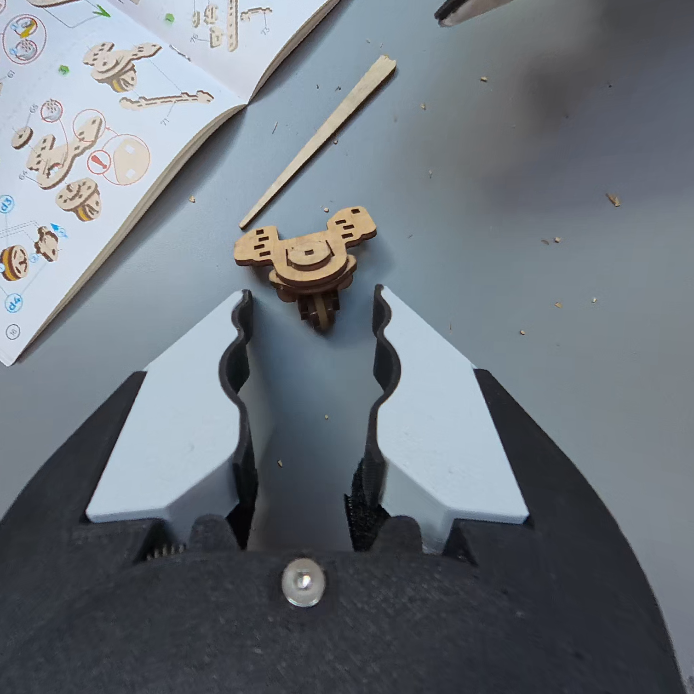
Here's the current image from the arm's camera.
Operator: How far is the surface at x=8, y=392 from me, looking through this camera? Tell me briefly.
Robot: Somewhere near 14.1 cm.
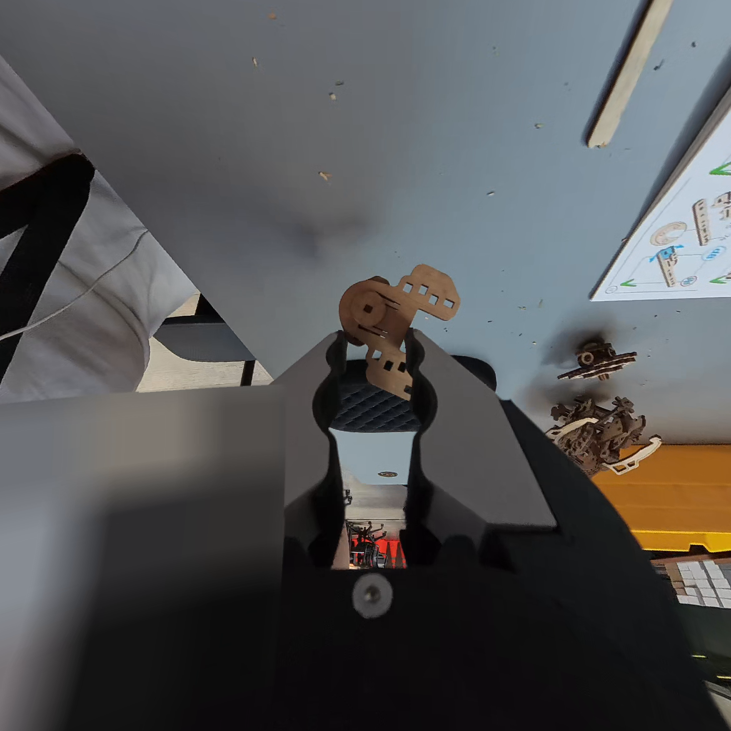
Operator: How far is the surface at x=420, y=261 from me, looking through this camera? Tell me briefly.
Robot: Somewhere near 19.5 cm.
